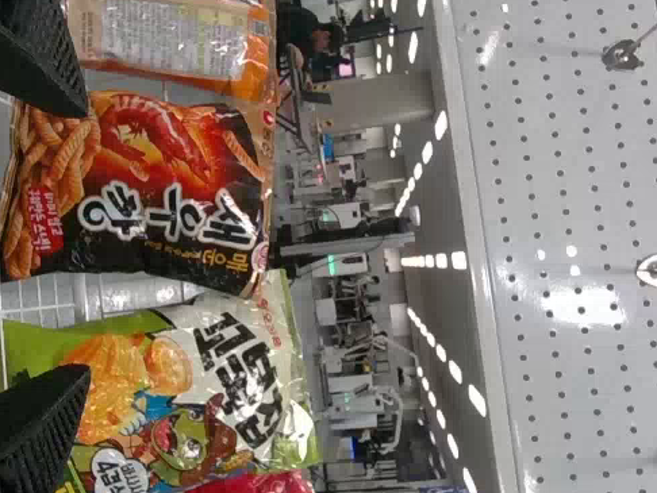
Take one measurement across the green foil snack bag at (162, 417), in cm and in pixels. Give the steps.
Physical size ≈ 13.4 cm
Edge pixels: (139, 313), (178, 490)
Size in pixels = sqrt((178 - 139)^2 + (490 - 313)^2) = 181 px
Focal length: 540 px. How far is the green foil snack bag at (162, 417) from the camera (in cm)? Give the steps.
Distance = focal length * physical size / size in pixels = 540 * 13.4 / 181 = 40.0 cm
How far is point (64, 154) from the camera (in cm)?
39.6
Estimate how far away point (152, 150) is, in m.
0.401
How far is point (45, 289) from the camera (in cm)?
44.6
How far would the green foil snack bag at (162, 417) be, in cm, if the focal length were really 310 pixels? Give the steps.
Distance = focal length * physical size / size in pixels = 310 * 13.4 / 181 = 23.0 cm
